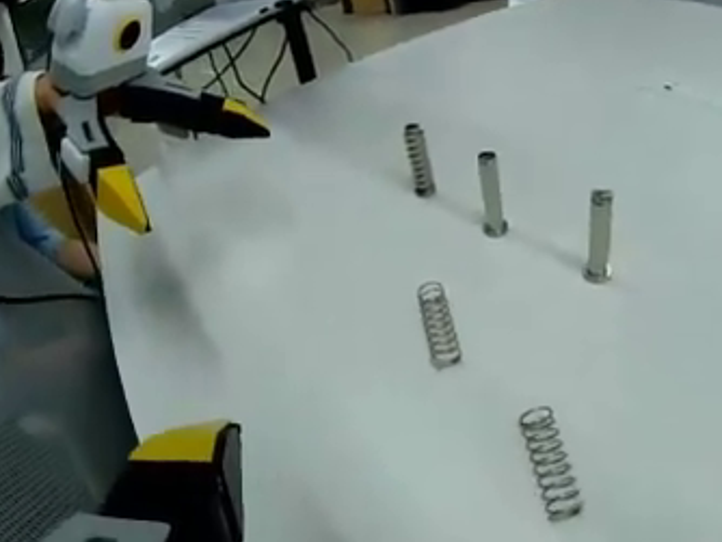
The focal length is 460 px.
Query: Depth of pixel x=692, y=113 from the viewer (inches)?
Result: about 13.6 inches
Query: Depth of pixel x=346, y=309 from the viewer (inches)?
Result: about 11.3 inches
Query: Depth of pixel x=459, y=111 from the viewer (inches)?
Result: about 18.2 inches
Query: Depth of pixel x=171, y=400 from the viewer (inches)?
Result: about 10.7 inches
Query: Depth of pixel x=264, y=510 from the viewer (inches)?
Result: about 7.9 inches
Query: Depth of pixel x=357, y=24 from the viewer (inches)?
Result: about 179.6 inches
